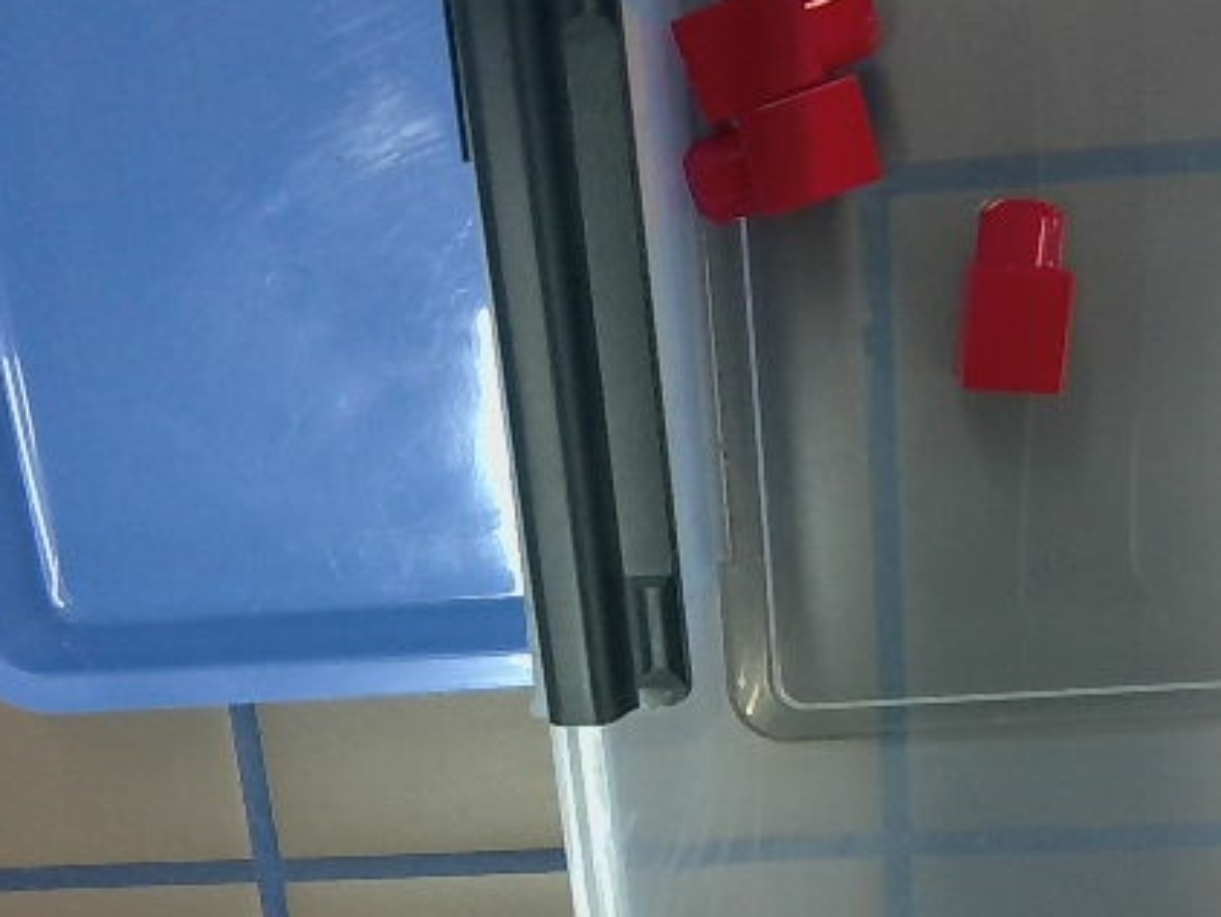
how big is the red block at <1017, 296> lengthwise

about 2.3 in

